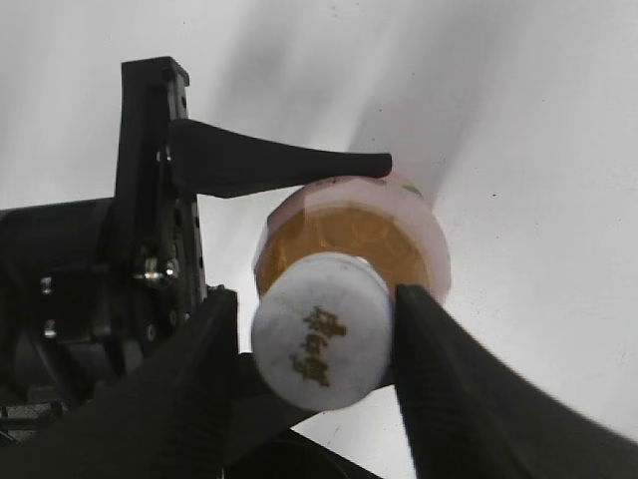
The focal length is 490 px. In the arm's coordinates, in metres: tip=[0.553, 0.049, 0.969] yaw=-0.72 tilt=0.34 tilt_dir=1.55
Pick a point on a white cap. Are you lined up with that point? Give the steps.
White cap: at (322, 324)
Going straight down, the gripper lands at: (316, 323)
Offset right in the picture ≈ 0.006 m
Offset up in the picture ≈ 0.009 m
Picture right, in the arm's axes = (cos(yaw), sin(yaw)) = (cos(-0.72), sin(-0.72)) = (0.752, -0.659)
Picture up, in the arm's axes = (-sin(yaw), cos(yaw)) = (0.659, 0.752)
Move = offset right · picture right + offset up · picture up = 0.006 · (0.752, -0.659) + 0.009 · (0.659, 0.752) = (0.010, 0.003) m
New position = tip + move = (0.553, 0.049) + (0.010, 0.003) = (0.563, 0.052) m
Distance to move = √(0.010² + 0.003²) = 0.010 m
Lined up (within 0.02 m)? 0.010 < 0.02, so yes
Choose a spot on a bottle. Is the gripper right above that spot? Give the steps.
Bottle: at (349, 239)
Going straight down, the gripper lands at: (316, 323)
Offset right in the picture ≈ 0.005 m
Offset up in the picture ≈ 0.018 m
Picture right, in the arm's axes = (cos(yaw), sin(yaw)) = (cos(-0.72), sin(-0.72)) = (0.752, -0.659)
Picture up, in the arm's axes = (-sin(yaw), cos(yaw)) = (0.659, 0.752)
Move = offset right · picture right + offset up · picture up = 0.005 · (0.752, -0.659) + 0.018 · (0.659, 0.752) = (0.016, 0.010) m
New position = tip + move = (0.553, 0.049) + (0.016, 0.010) = (0.569, 0.059) m
Distance to move = √(0.016² + 0.010²) = 0.019 m
Lined up (within 0.02 m)? 0.019 < 0.02, so yes
